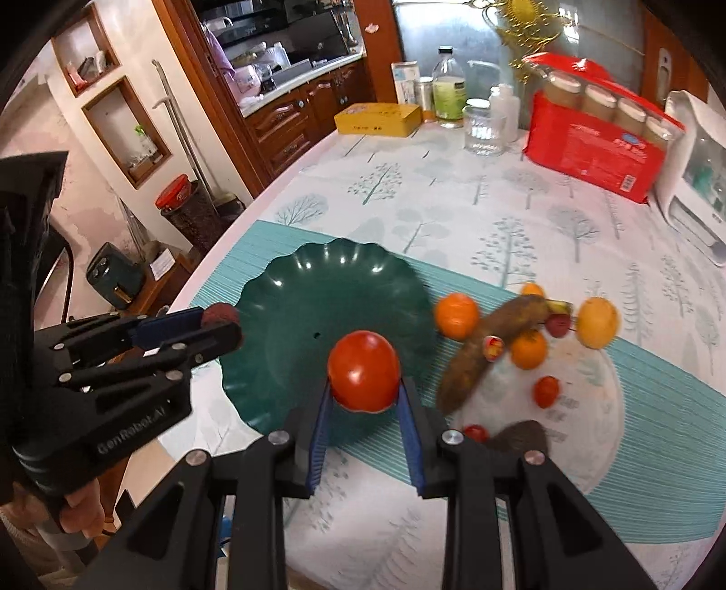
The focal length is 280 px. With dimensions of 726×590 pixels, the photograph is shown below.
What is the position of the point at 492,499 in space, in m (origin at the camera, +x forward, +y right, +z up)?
(0.052, 0.032, -0.046)

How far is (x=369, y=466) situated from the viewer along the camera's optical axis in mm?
228

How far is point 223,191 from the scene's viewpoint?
133.5 cm

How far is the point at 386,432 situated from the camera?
0.24 meters

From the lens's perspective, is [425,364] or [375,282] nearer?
[425,364]

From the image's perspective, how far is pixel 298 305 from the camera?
1.056 feet

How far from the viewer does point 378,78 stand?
53.4cm

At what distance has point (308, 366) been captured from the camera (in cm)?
28.3

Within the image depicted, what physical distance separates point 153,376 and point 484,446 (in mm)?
127

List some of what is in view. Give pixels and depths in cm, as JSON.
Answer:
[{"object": "red tomato", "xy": [363, 369], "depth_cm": 10.9}, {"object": "brown banana", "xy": [473, 361], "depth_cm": 22.5}, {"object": "yellow fruit", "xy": [597, 321], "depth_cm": 20.2}, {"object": "dark avocado", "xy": [521, 435], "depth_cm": 17.3}]

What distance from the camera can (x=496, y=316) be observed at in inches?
9.08

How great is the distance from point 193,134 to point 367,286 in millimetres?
1397

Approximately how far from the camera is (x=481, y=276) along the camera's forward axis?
0.995 feet

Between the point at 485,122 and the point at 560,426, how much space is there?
0.48 m

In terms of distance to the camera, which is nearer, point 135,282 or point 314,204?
point 314,204

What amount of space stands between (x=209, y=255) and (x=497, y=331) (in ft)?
1.51

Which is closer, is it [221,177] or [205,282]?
[205,282]

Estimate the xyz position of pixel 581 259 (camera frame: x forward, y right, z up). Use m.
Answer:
(0.285, 0.293, 0.071)
